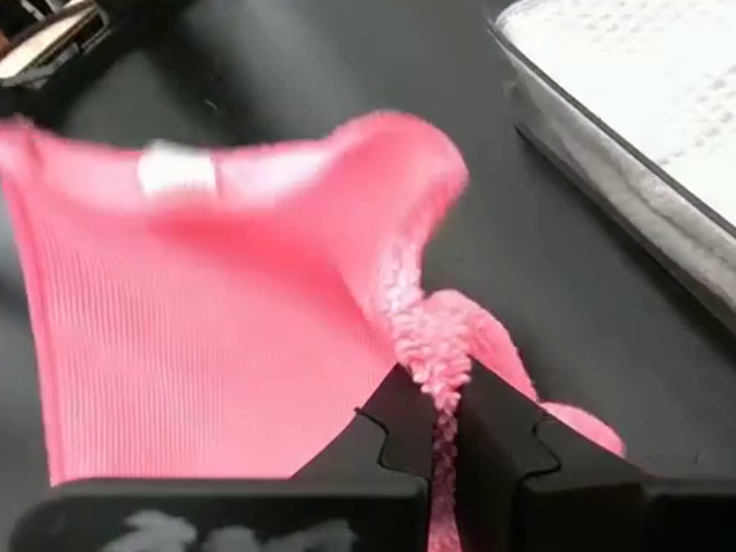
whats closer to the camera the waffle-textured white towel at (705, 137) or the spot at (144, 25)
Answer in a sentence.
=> Checking the waffle-textured white towel at (705, 137) against the spot at (144, 25), the one with less depth is the waffle-textured white towel at (705, 137).
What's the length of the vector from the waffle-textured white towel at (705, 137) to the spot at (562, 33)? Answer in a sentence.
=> The actual distance between the waffle-textured white towel at (705, 137) and the spot at (562, 33) is close to 3in.
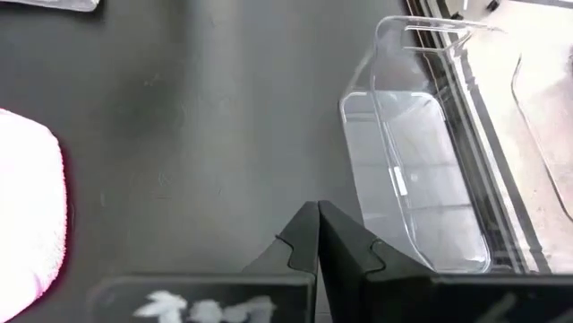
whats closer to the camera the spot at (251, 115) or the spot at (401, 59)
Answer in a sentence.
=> Checking the spot at (251, 115) against the spot at (401, 59), the one with less depth is the spot at (251, 115).
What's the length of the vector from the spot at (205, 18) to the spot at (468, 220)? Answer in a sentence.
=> The actual distance between the spot at (205, 18) and the spot at (468, 220) is close to 15in.
